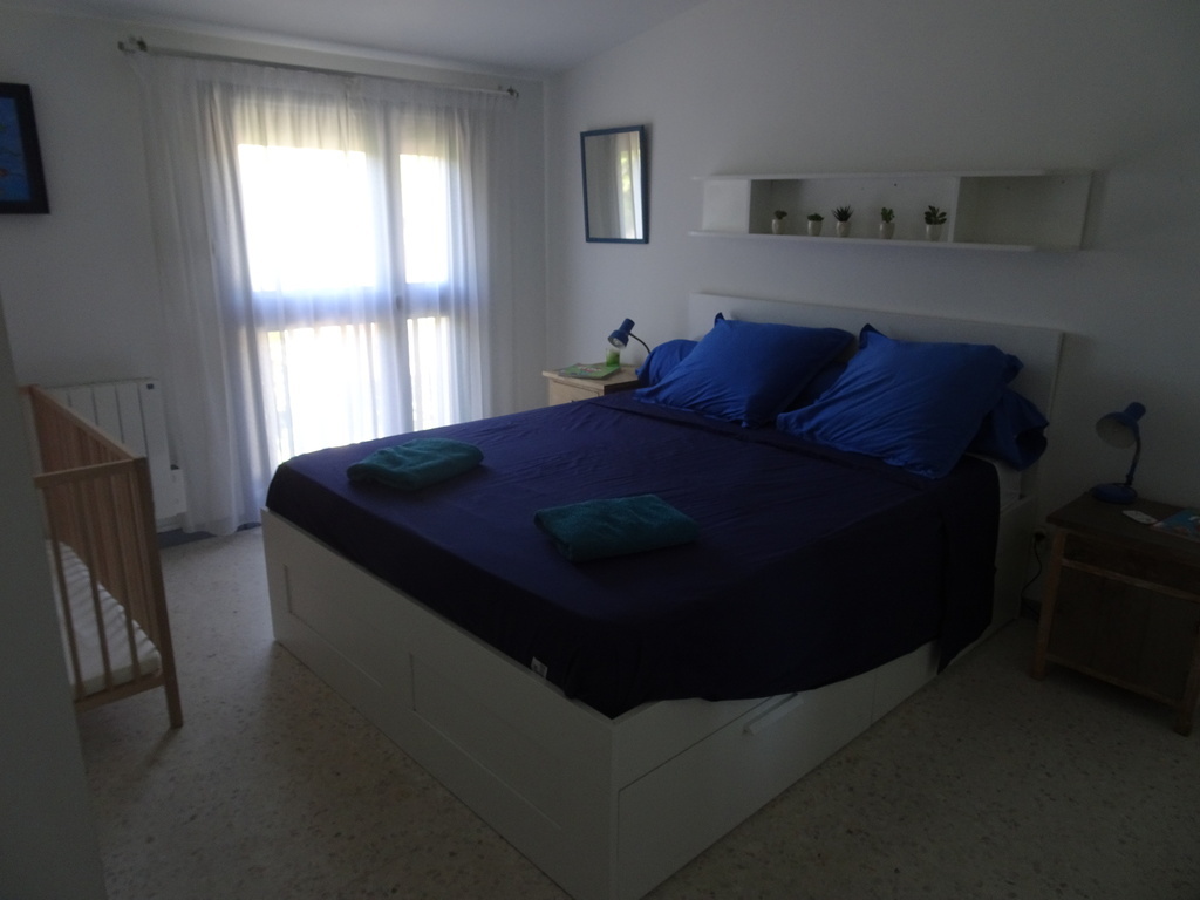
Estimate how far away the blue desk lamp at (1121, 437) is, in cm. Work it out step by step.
Edges: (1130, 403), (1120, 505)
Real size ≈ 32.2 cm
Size in pixels = √((1130 - 1120)² + (505 - 403)²) = 102 px
Focal length ≈ 830 px
Depth = focal length × real size / size in pixels = 830 × 32.2 / 102 = 262.0 cm
